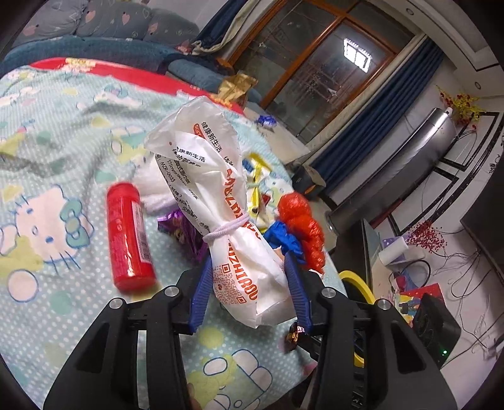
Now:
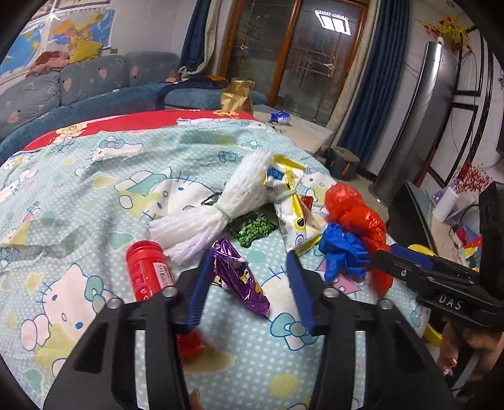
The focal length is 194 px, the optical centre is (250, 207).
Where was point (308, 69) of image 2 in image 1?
[312, 87]
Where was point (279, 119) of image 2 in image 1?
[266, 122]
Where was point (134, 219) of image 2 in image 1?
[119, 165]
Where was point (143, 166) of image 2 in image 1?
[139, 122]
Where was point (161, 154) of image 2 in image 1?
[157, 116]
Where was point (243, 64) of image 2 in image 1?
[254, 60]
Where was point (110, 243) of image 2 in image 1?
[94, 177]
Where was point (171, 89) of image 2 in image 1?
[179, 58]
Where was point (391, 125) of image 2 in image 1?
[367, 165]
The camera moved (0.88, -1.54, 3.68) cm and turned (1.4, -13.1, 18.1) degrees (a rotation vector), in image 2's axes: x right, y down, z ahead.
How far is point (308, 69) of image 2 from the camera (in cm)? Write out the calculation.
Match in image 1: (312, 87)
Lens distortion: too large to triangulate
Depth: about 183.5 cm
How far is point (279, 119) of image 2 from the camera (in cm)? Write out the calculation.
Match in image 1: (266, 122)
Lens distortion: too large to triangulate
Depth: about 114.8 cm
